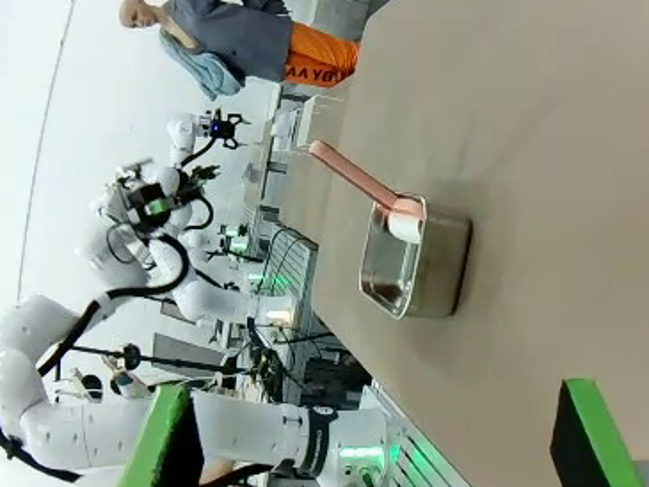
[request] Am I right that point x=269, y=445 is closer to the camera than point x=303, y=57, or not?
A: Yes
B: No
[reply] A
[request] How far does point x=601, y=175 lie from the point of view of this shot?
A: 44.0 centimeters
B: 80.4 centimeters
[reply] A
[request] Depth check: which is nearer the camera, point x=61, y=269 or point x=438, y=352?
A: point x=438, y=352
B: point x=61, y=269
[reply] A
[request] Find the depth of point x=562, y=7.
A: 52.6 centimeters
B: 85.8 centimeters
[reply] A
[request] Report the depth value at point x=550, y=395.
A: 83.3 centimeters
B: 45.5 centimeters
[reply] B
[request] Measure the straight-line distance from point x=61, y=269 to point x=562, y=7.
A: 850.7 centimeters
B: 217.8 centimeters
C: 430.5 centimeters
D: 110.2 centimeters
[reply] C
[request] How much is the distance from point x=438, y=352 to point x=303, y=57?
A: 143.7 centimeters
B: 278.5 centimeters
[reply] B
